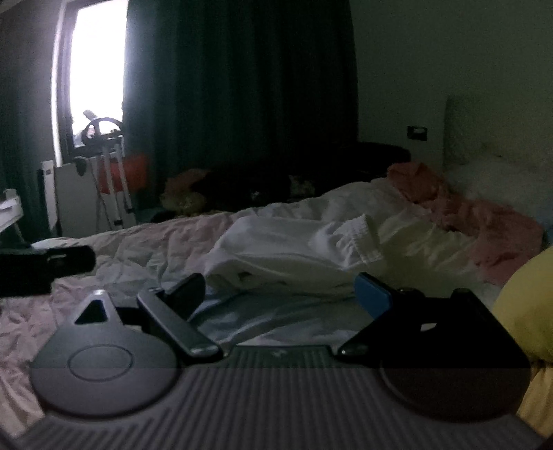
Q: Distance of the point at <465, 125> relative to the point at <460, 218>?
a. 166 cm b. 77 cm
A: b
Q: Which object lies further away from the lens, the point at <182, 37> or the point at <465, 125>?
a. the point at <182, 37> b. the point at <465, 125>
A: a
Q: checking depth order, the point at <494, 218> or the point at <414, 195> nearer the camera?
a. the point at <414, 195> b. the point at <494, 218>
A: b
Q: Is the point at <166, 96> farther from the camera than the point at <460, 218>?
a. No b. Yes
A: b
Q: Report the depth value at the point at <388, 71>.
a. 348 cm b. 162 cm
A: b
